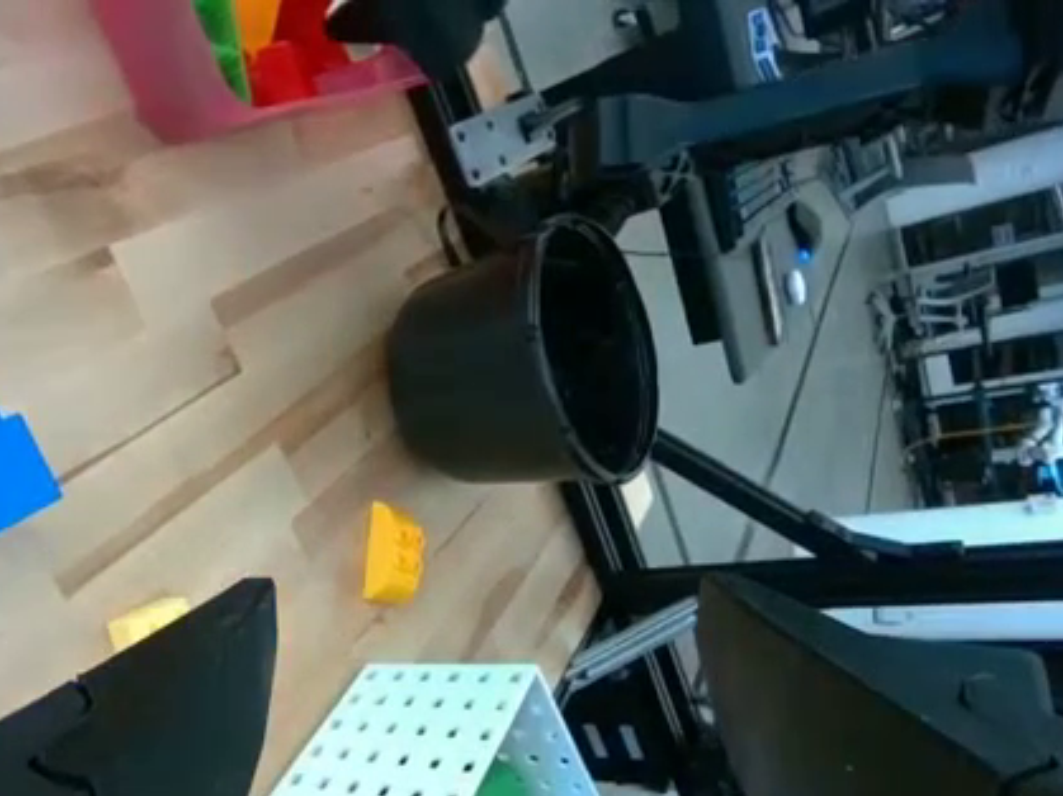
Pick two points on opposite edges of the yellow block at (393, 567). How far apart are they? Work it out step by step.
Physical span ~ 5.6 cm
Endpoints: (391, 602), (397, 514)
Span in pixels = sqrt((397 - 391)**2 + (602 - 514)**2) = 88 px
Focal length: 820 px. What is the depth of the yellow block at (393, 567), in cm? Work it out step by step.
Distance = focal length * physical span / span in pixels = 820 * 5.6 / 88 = 52.2 cm
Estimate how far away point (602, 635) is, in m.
0.755
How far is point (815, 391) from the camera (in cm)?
459.1
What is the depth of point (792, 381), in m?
4.431
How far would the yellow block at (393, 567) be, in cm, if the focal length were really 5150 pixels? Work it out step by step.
Distance = focal length * physical span / span in pixels = 5150 * 5.6 / 88 = 327.7 cm
